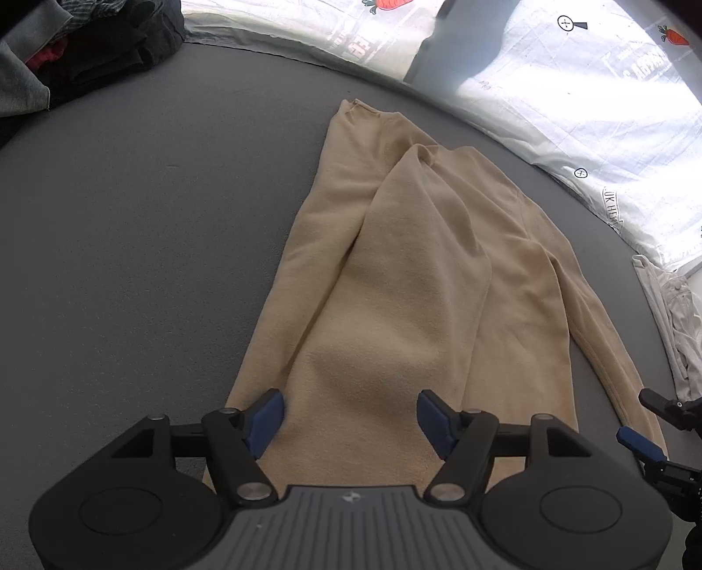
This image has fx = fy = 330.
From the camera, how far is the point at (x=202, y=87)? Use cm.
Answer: In camera coordinates, the point at (x=202, y=87) has a depth of 29.3 centimetres.
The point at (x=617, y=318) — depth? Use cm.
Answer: The distance between the lens and the point at (x=617, y=318) is 34.3 centimetres.
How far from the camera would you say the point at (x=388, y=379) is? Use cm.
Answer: The depth of the point at (x=388, y=379) is 17.3 centimetres.
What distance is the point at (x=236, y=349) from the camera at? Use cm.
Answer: The distance between the lens and the point at (x=236, y=349) is 17.7 centimetres.
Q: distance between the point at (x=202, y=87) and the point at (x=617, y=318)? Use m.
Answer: The point at (x=617, y=318) lies at a distance from the point at (x=202, y=87) of about 0.616 metres.
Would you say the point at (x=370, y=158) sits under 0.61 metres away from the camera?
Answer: Yes
